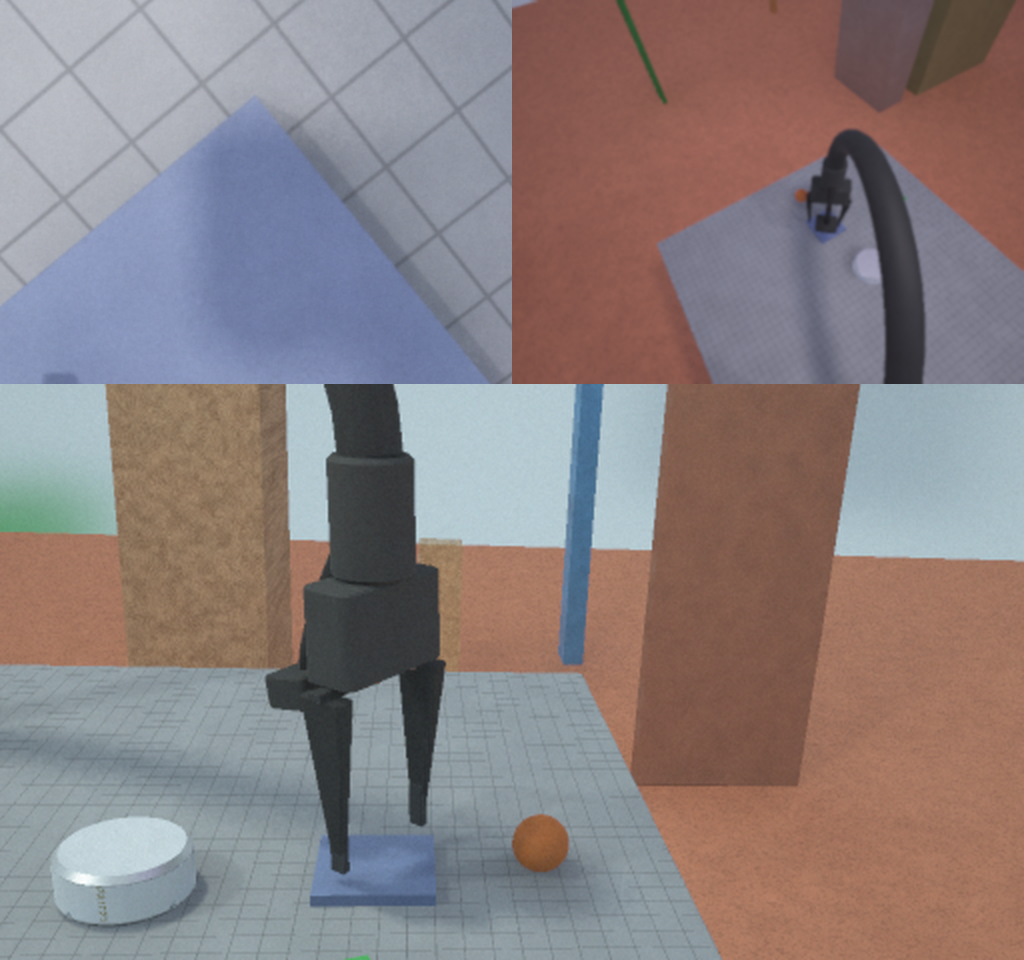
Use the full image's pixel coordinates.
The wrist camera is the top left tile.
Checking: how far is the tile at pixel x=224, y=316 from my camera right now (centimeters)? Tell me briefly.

The tile at pixel x=224, y=316 appears at a camera distance of 10.7 centimeters.

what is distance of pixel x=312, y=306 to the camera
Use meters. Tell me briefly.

Along the camera's viewing axis, pixel x=312, y=306 is 0.107 meters out.

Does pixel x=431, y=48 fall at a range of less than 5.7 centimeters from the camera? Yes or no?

no

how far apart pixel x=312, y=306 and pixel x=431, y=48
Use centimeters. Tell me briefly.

The distance separating pixel x=312, y=306 and pixel x=431, y=48 is roughly 5.4 centimeters.

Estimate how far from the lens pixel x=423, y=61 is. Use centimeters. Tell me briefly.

Pixel x=423, y=61 lies at roughly 10.7 centimeters from the camera.

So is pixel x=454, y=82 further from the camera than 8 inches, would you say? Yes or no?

no

